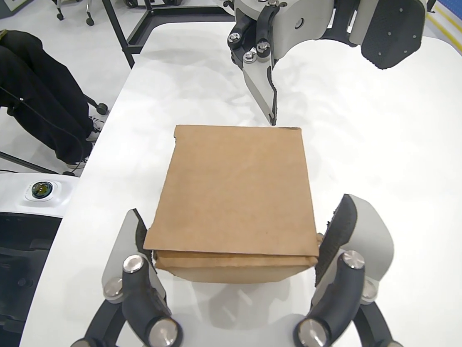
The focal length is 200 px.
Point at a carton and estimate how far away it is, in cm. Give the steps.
Location: (237, 194)
Opposite edges: (158, 203), (313, 206)
Size in pixels = √((313 − 158)² + (206 − 203)²) = 155 px
True size ≈ 7.7 cm
Distance from the camera = focal length × true size ÷ size in pixels = 200 × 7.7 ÷ 155 = 9.9 cm
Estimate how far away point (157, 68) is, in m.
0.303
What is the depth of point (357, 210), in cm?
9.0
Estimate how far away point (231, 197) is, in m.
0.102
